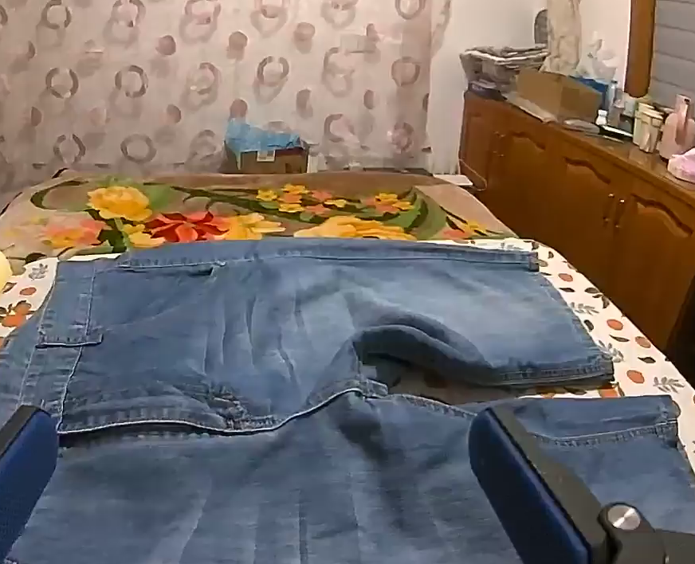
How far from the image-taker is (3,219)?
1.088 metres

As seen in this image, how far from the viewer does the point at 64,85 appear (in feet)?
5.738

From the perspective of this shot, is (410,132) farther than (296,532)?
Yes

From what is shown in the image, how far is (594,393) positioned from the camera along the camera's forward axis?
1.244 feet

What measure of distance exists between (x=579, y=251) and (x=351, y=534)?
1644 millimetres

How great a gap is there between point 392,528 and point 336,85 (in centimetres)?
211.8

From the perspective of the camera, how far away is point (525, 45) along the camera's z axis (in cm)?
223.8

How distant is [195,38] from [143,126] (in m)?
0.451

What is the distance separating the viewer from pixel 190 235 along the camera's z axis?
116.6 cm

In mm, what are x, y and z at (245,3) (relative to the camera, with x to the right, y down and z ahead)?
(-390, -1181, 1817)

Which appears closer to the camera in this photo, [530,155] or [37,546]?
[37,546]

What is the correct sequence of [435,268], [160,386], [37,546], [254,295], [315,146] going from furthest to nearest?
1. [315,146]
2. [435,268]
3. [254,295]
4. [160,386]
5. [37,546]

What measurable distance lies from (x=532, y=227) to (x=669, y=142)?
0.681 m

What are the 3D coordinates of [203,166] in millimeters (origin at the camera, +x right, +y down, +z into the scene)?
(-638, -526, 2113)

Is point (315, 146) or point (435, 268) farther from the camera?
point (315, 146)

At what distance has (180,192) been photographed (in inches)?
54.99

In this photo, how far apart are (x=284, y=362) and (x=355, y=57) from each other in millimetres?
2016

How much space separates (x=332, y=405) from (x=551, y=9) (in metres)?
2.267

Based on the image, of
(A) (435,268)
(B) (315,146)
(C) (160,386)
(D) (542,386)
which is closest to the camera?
(C) (160,386)

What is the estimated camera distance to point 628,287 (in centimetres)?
140.9

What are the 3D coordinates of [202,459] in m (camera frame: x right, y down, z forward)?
(-0.082, 0.105, 0.269)

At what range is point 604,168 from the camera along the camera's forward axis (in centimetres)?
146.7

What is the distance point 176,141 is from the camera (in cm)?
202.4
